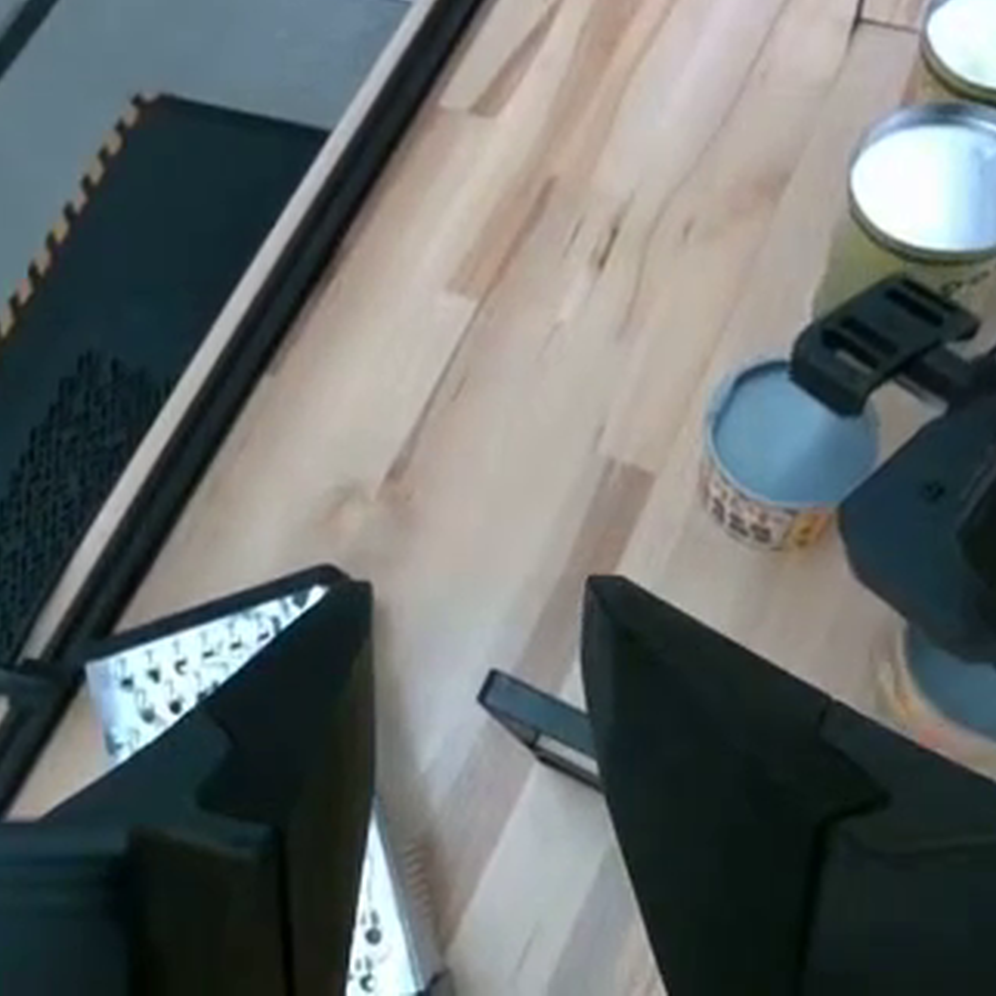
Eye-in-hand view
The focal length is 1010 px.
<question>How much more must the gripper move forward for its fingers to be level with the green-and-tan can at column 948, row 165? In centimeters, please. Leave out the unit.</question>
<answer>29</answer>
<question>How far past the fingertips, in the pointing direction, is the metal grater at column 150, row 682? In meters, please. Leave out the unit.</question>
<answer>0.28</answer>
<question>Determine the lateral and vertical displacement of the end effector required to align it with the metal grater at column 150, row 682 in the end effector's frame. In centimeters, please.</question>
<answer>left 11, down 19</answer>
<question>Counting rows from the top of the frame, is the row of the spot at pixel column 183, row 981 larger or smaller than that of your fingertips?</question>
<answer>larger</answer>
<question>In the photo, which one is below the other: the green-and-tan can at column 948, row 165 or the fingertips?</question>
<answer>the fingertips</answer>
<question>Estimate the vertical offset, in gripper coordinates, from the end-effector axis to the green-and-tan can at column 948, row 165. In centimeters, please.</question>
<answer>up 3</answer>
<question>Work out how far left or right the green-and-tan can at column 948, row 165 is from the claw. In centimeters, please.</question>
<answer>right 20</answer>
